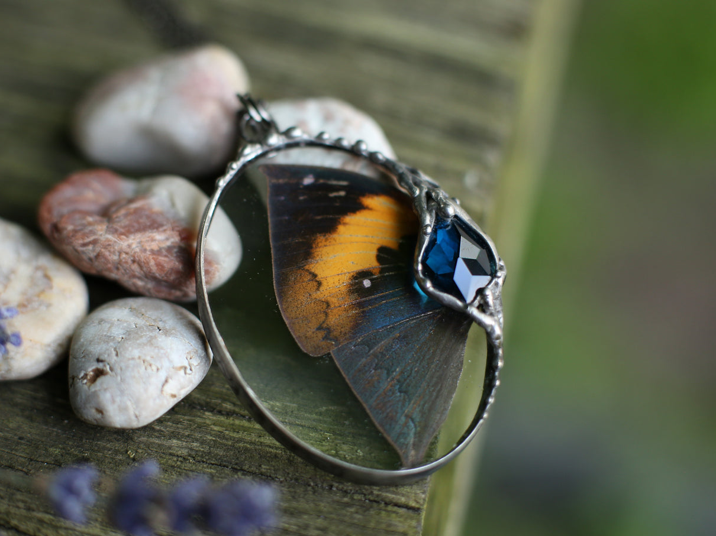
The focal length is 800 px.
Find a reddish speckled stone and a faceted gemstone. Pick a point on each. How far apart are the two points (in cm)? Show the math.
Reddish speckled stone: pixel (138, 233), depth ≈ 12.1 cm
Faceted gemstone: pixel (457, 262), depth ≈ 11.4 cm
Gap in the image plane ≈ 4.7 cm
Depth gap = 12.1 - 11.4 = 0.7 cm
Total distance = √(gap in the image plane² + depth gap²) = √(4.7² + 0.7²) = 4.8 cm
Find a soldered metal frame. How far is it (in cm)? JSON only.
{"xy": [428, 218], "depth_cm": 11.8}
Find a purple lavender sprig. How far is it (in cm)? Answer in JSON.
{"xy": [169, 502], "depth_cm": 8.7}
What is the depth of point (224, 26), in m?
0.183
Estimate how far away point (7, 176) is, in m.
0.148
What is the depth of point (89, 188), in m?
0.130
